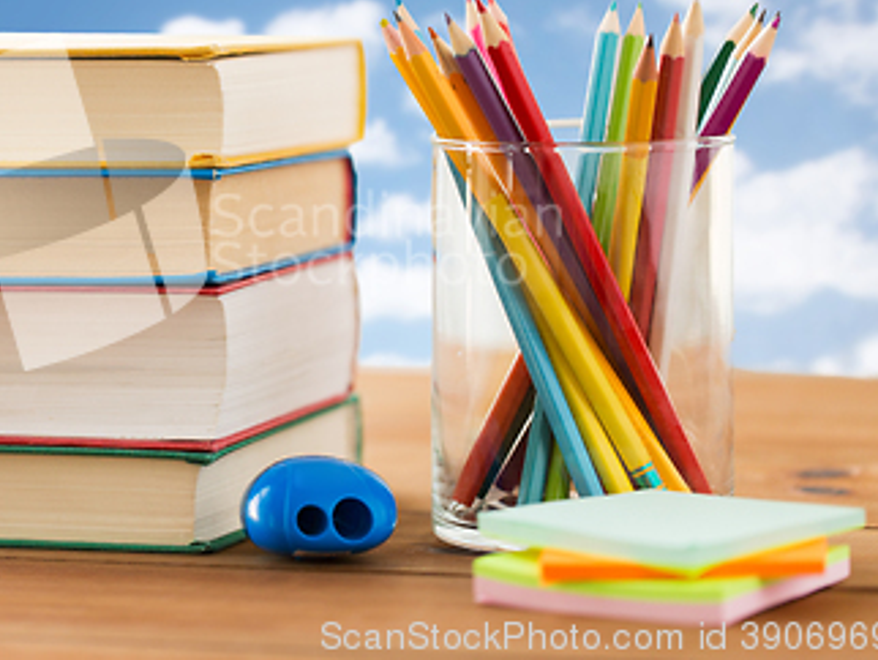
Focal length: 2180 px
Where along the depth axis is the red pencil near [593, 260], counting from the camera? (in centimeters) Round it.

70 centimetres

Estimate the distance between the camera and the blue pencil near [587, 192]. (in centimeters) Round it.

71 centimetres

What's the camera depth reading for the yellow pencil near [530, 265]? (in centimeters) Round it.

70 centimetres

From the camera, how far is the spot at [680, 448]? (in centimeters) Round it.

71 centimetres

Could you estimate how far the spot at [34, 516] is from the camera? (in centimeters) Round it.

74 centimetres

